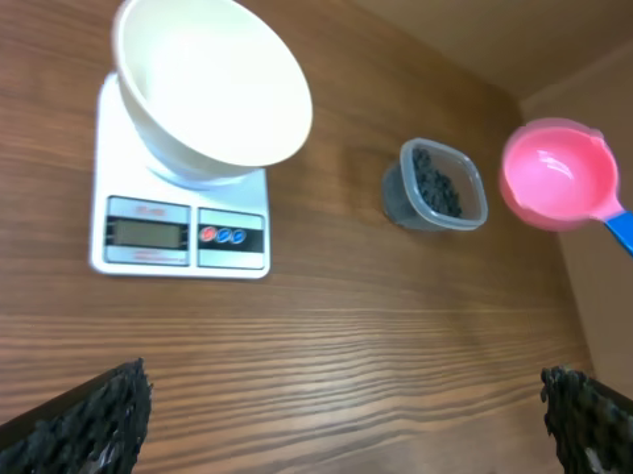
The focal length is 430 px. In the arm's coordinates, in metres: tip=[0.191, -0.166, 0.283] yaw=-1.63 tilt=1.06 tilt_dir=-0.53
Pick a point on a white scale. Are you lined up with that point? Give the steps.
White scale: pixel (177, 228)
Where the gripper would land if lowered straight down: (95, 420)
Error right in the picture ≈ 0.024 m
Error up in the picture ≈ 0.154 m
Picture right, in the arm's axes = (cos(yaw), sin(yaw)) = (cos(-1.63), sin(-1.63)) = (-0.059, -0.998)
Picture up, in the arm's axes = (-sin(yaw), cos(yaw)) = (0.998, -0.059)
Move = error right · picture right + error up · picture up = 0.024 · (-0.059, -0.998) + 0.154 · (0.998, -0.059) = (0.152, -0.033) m
Goal = tip + move = (0.191, -0.166) + (0.152, -0.033) = (0.343, -0.199) m
Length of the move = √(0.152² + (-0.033)²) = 0.156 m
Lined up (within 0.02 m)? 0.156 ≥ 0.02, so no
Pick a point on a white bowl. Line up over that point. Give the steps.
White bowl: pixel (215, 91)
Where the gripper would land if lowered straight down: (95, 420)
Error right in the picture ≈ 0.027 m
Error up in the picture ≈ 0.294 m
Picture right, in the arm's axes = (cos(yaw), sin(yaw)) = (cos(-1.63), sin(-1.63)) = (-0.059, -0.998)
Picture up, in the arm's axes = (-sin(yaw), cos(yaw)) = (0.998, -0.059)
Move = error right · picture right + error up · picture up = 0.027 · (-0.059, -0.998) + 0.294 · (0.998, -0.059) = (0.292, -0.044) m
Goal = tip + move = (0.191, -0.166) + (0.292, -0.044) = (0.483, -0.210) m
Length of the move = √(0.292² + (-0.044)²) = 0.295 m
Lined up before the move (within 0.02 m)? 0.295 ≥ 0.02, so no
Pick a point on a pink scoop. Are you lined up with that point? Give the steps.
Pink scoop: pixel (558, 169)
Where the gripper would land if lowered straight down: (95, 420)
Error right in the picture ≈ 0.207 m
Error up in the picture ≈ 0.164 m
Picture right, in the arm's axes = (cos(yaw), sin(yaw)) = (cos(-1.63), sin(-1.63)) = (-0.059, -0.998)
Picture up, in the arm's axes = (-sin(yaw), cos(yaw)) = (0.998, -0.059)
Move = error right · picture right + error up · picture up = 0.207 · (-0.059, -0.998) + 0.164 · (0.998, -0.059) = (0.151, -0.216) m
Goal = tip + move = (0.191, -0.166) + (0.151, -0.216) = (0.342, -0.382) m
Length of the move = √(0.151² + (-0.216)²) = 0.264 m
Lined up (within 0.02 m)? 0.264 ≥ 0.02, so no
